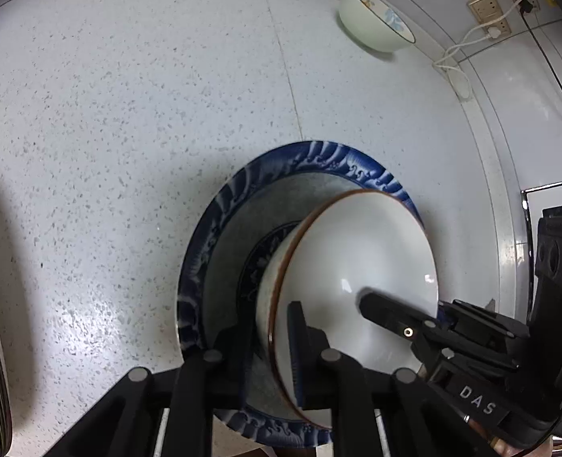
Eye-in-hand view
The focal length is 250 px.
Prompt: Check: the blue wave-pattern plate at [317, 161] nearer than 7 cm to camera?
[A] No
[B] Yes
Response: [A]

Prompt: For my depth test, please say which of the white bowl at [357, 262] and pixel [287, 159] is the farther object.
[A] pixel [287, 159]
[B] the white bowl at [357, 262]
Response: [B]

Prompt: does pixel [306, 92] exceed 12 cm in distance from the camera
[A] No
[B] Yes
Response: [B]

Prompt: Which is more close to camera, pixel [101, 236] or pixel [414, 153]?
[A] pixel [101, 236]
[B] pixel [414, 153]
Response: [A]

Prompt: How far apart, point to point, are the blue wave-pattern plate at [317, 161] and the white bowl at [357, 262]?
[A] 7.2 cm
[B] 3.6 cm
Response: [A]

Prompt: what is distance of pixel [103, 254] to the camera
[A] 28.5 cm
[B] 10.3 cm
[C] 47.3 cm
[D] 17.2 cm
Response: [B]

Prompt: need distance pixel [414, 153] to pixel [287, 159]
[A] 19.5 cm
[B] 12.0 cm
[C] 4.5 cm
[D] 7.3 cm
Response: [A]

